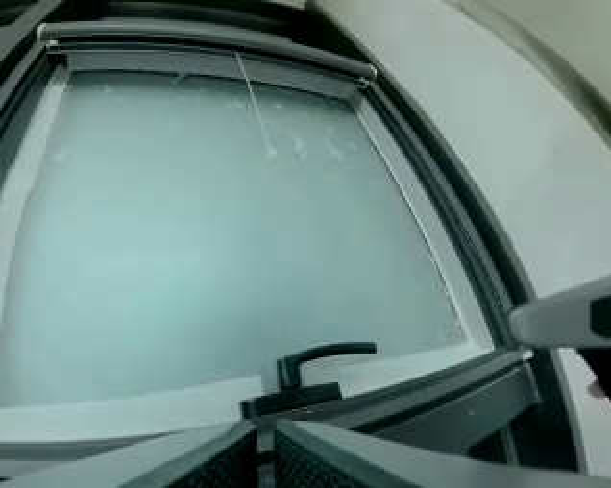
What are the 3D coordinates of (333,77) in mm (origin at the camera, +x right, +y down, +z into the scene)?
(75, -409, 687)

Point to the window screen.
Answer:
(204, 50)

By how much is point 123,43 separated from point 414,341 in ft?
2.612

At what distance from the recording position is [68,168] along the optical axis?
39.8 cm

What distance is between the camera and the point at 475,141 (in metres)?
0.578

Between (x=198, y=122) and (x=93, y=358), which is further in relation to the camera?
(x=198, y=122)

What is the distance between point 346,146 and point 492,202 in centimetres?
34.4

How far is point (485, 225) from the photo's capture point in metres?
0.523

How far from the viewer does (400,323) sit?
476mm

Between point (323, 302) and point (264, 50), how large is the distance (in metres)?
0.547

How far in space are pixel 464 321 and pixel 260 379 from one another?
37.7cm

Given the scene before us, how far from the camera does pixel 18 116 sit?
1.126 ft

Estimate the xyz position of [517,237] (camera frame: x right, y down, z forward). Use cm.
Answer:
(39.5, -2.2, 49.6)

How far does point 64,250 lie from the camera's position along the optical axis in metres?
0.321

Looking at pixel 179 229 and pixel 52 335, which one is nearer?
pixel 52 335

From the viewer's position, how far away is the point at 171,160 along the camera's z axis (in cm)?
49.0

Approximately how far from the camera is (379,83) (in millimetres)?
741

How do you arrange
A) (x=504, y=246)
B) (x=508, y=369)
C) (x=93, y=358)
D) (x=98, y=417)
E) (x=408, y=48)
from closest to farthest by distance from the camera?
(x=98, y=417) → (x=93, y=358) → (x=508, y=369) → (x=504, y=246) → (x=408, y=48)
